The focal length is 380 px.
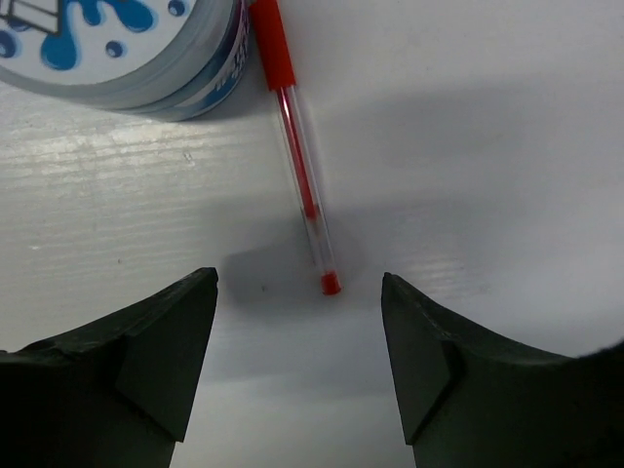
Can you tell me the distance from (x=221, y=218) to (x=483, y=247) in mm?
113

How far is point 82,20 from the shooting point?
76 mm

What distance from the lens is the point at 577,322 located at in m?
0.18

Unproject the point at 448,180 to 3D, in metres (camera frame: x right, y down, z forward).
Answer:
(0.057, -0.024, 0.159)

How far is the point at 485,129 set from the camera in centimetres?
15.6

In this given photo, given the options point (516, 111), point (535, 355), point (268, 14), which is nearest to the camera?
point (535, 355)

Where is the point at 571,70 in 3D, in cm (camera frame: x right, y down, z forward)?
(10.5, -6.7, 15.3)

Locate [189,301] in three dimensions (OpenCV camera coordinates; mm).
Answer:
(-38, 20, 119)

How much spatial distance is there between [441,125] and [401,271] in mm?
63

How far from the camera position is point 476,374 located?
0.06 meters

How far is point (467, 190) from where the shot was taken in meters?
0.16

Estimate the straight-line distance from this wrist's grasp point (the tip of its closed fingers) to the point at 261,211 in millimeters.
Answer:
32

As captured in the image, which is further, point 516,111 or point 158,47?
point 516,111

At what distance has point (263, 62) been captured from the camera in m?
0.14

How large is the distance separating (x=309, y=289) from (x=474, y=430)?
4.09 inches

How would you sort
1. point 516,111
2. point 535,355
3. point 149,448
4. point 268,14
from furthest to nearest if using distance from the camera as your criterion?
1. point 516,111
2. point 268,14
3. point 149,448
4. point 535,355

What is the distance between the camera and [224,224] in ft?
0.51

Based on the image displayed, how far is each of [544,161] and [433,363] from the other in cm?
12.1

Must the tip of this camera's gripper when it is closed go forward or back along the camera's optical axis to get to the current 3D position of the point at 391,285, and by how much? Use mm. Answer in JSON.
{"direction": "back", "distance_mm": 21}

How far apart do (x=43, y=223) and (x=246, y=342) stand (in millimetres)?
95

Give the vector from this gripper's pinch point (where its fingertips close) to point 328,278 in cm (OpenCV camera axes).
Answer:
(1.3, 0.1, 1.3)

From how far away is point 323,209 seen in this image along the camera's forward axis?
6.22 inches

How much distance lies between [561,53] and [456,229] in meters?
0.08

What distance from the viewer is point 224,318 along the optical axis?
0.543ft

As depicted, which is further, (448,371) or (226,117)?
(226,117)

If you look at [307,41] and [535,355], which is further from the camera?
[307,41]

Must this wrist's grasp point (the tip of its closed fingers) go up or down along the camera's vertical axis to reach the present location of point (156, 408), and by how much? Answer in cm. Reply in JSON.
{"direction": "down", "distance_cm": 2.6}
